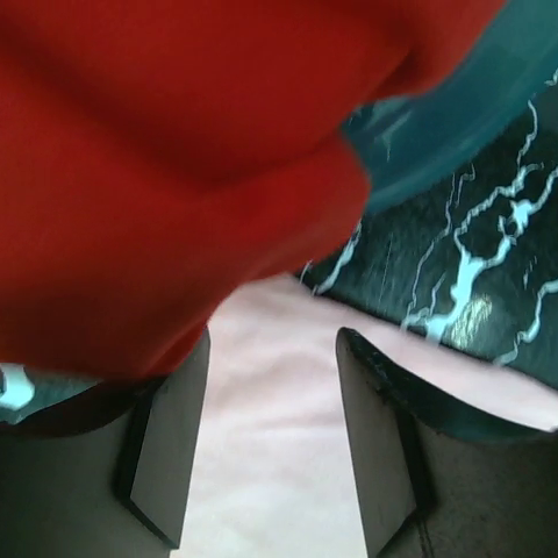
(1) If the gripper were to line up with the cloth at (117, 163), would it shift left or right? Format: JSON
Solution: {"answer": "left"}
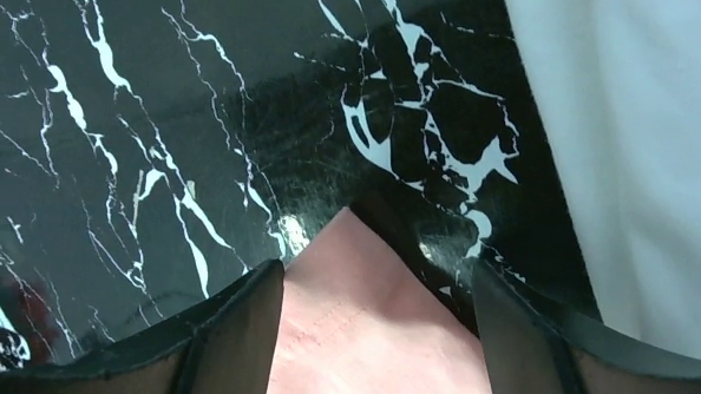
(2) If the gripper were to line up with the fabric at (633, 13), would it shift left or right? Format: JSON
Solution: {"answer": "right"}
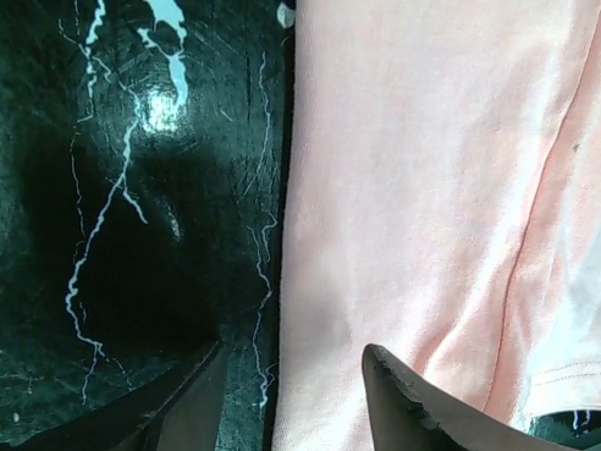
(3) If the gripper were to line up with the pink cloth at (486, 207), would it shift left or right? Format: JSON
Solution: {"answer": "right"}
